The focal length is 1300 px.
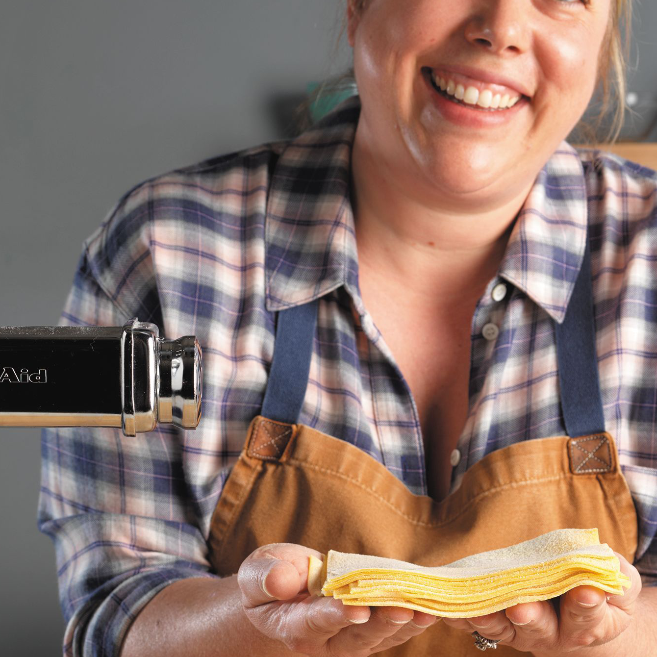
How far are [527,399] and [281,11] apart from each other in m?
1.38

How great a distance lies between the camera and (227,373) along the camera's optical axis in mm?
1181

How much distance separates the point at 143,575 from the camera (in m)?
1.10

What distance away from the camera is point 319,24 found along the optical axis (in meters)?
2.39

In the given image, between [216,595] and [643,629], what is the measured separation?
1.08 ft

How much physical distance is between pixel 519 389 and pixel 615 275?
149 millimetres

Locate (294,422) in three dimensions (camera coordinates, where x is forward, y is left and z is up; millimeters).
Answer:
(1181, 31, -86)

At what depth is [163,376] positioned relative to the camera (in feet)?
2.29

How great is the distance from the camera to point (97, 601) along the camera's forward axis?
110 cm

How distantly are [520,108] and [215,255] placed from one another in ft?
1.00

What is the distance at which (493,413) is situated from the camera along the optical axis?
3.93 feet

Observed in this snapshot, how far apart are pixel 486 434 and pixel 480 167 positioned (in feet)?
0.79

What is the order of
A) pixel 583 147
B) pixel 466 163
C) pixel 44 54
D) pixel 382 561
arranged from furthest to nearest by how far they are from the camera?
pixel 44 54, pixel 583 147, pixel 466 163, pixel 382 561

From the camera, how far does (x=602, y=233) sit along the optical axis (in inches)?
50.8

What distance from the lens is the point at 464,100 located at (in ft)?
3.73

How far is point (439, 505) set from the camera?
1.20 metres

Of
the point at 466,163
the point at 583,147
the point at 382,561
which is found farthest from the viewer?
the point at 583,147

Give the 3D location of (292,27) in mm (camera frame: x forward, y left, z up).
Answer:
(2390, 67, 552)

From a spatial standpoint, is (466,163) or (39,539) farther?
(39,539)

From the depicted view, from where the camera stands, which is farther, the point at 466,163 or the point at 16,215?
the point at 16,215

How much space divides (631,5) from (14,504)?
4.82 feet

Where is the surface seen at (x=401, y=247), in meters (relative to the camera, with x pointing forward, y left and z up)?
(1.27, -0.07, 0.08)

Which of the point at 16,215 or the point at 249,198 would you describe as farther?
the point at 16,215
